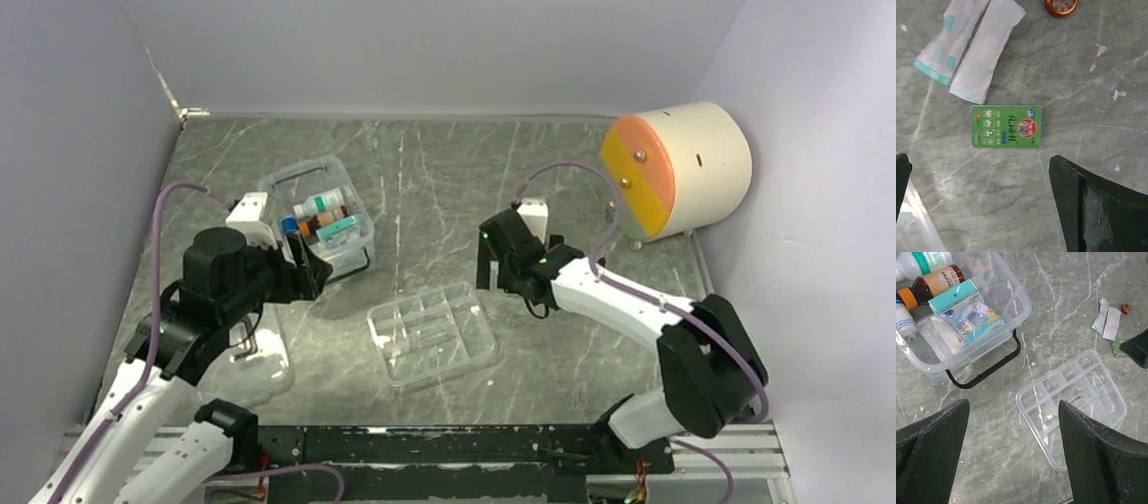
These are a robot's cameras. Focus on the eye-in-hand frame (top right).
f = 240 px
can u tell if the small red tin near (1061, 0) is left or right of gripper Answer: right
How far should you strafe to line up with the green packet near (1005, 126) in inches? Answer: right: 0.7
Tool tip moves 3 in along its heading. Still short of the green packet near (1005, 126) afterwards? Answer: No.
